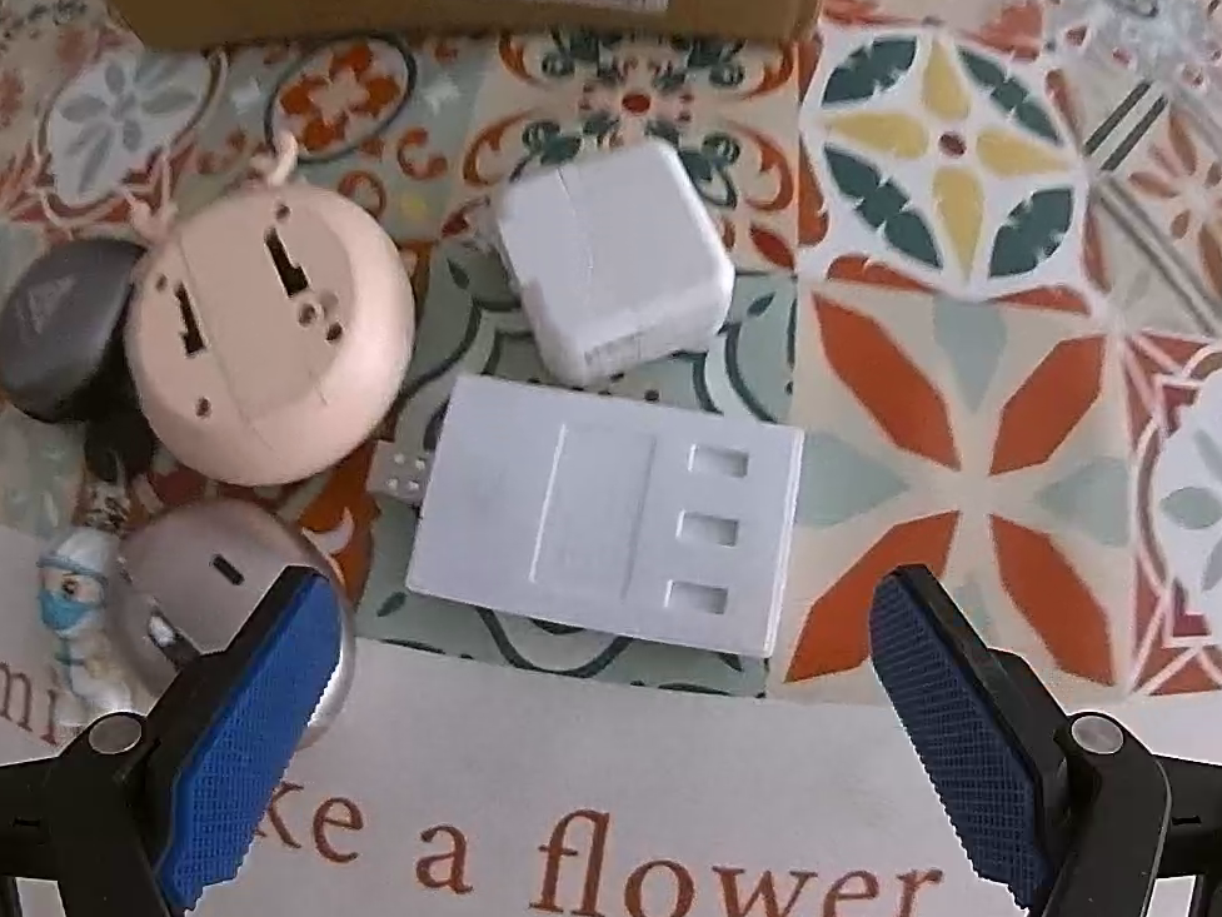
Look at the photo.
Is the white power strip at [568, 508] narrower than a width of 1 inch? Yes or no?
No.
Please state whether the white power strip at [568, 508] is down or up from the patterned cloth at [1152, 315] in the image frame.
down
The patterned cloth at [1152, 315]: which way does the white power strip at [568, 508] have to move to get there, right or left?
right
